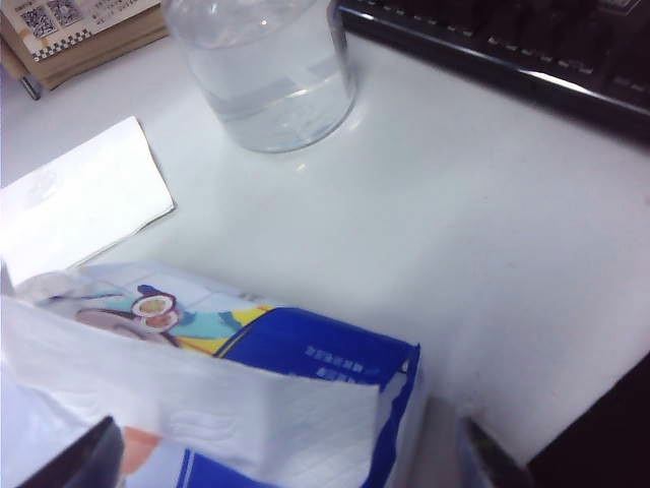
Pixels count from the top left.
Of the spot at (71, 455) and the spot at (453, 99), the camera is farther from the spot at (453, 99).
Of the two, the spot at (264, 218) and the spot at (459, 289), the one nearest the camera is the spot at (459, 289).
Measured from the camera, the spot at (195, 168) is 27.5 centimeters away.
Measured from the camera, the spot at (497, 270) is 19.7 centimeters away.
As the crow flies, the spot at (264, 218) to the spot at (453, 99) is 12.4 centimeters.
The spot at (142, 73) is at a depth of 34.8 centimeters.
